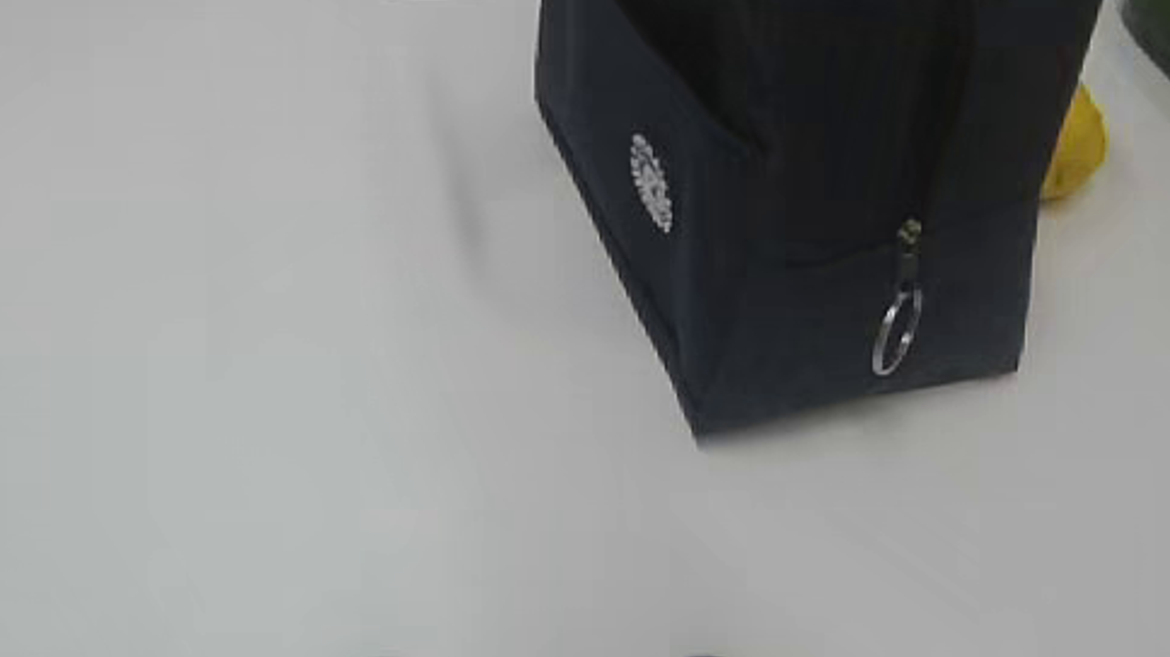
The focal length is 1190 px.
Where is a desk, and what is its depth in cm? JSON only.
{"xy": [107, 375], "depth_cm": 47.3}
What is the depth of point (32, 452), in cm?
45.3
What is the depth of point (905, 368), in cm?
40.6
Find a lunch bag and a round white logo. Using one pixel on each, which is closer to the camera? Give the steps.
Lunch bag: at (806, 160), depth ≈ 32.7 cm
Round white logo: at (653, 182), depth ≈ 40.4 cm
Depths: 32.7 < 40.4
Answer: lunch bag
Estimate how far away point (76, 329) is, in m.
0.490
